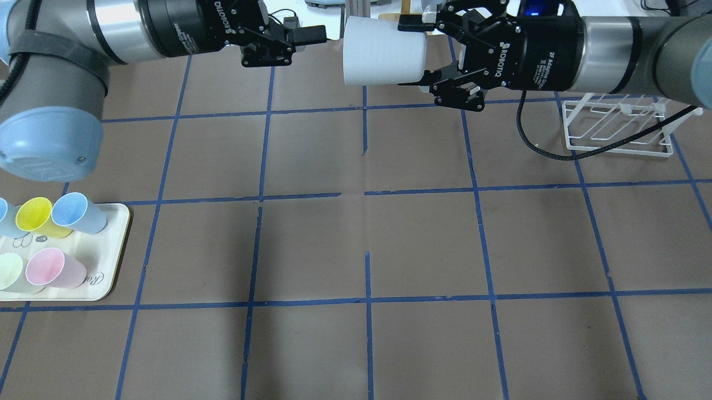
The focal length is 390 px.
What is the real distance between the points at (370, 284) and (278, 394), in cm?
26.7
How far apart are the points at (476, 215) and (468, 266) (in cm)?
11.8
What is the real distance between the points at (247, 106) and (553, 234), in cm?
78.7
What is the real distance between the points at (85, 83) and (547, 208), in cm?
83.3
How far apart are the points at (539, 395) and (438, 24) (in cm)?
66.1
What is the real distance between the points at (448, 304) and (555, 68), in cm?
51.8
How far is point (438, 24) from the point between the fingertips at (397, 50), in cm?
5.7
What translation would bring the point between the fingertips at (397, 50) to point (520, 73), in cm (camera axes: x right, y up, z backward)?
12.0, -3.8, 4.0
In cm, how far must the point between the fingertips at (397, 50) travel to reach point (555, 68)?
16.2
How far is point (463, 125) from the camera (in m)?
0.944
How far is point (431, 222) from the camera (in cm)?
84.4
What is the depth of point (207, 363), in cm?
75.2
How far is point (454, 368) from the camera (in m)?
0.722
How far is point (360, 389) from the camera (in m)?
0.718
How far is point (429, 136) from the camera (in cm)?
93.9
